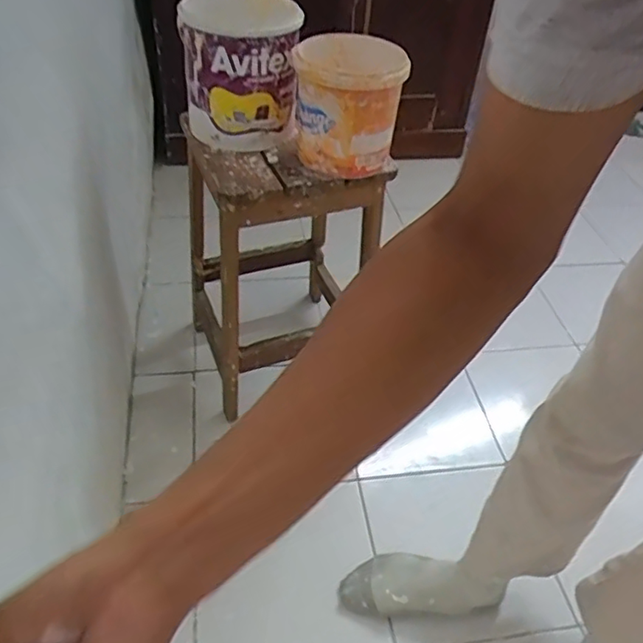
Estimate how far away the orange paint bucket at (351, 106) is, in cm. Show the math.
Endpoints: (351, 33), (351, 179)
True size: about 21.9 cm
Size in pixels = 179 - 33 = 146 px
Focal length: about 590 px
Depth = focal length * true size / size in pixels = 590 * 21.9 / 146 = 88.5 cm
